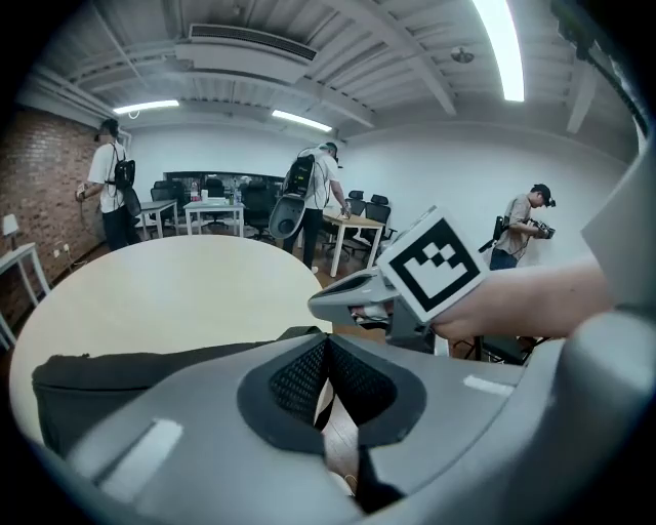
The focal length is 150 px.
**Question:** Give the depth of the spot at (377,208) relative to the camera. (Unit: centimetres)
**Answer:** 278 centimetres.

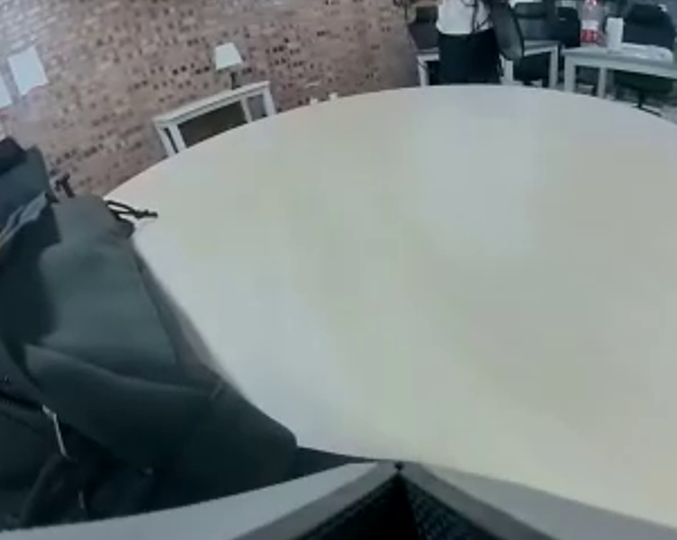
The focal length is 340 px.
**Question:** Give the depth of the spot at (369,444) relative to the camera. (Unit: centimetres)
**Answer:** 13 centimetres.

